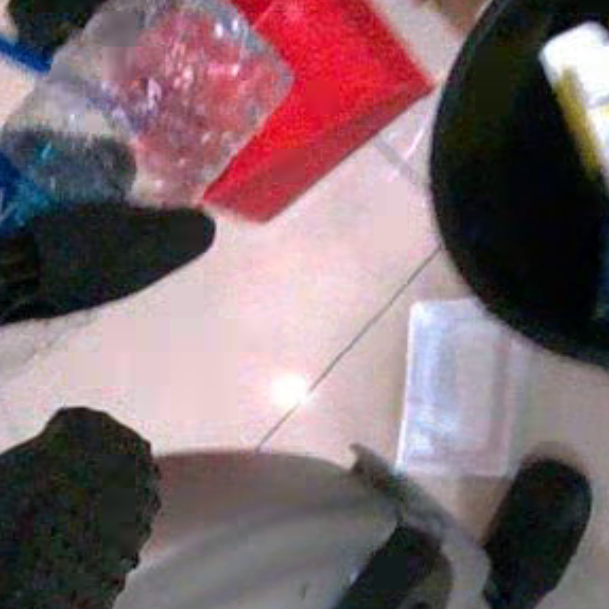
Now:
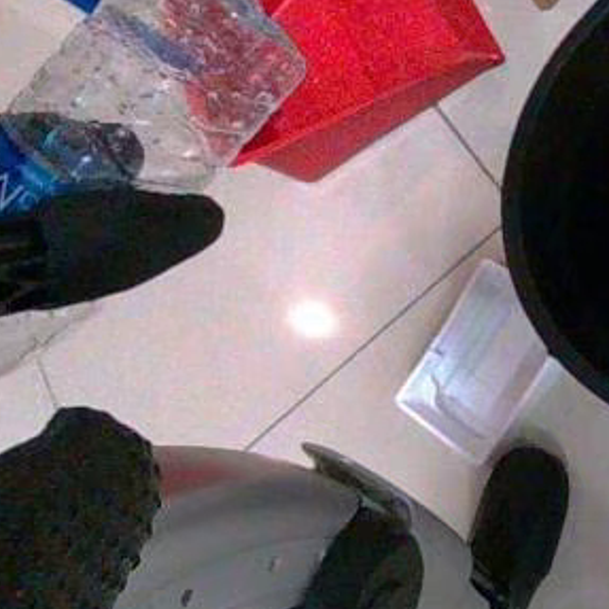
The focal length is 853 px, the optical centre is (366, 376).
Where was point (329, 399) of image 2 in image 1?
[308, 418]
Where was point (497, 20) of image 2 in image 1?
[422, 53]
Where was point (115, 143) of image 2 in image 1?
moved
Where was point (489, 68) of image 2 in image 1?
[419, 99]
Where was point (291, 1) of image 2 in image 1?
hidden
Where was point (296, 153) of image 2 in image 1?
[250, 194]
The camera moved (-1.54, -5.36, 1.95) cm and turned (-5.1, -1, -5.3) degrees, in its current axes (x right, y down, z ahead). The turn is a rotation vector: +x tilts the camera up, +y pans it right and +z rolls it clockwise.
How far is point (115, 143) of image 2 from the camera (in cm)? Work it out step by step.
In image 1: it moved, so can't triangulate
Depth ≈ 21.6 cm
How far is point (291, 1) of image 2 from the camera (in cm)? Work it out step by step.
In image 1: hidden, so can't triangulate
Depth ≈ 86.5 cm
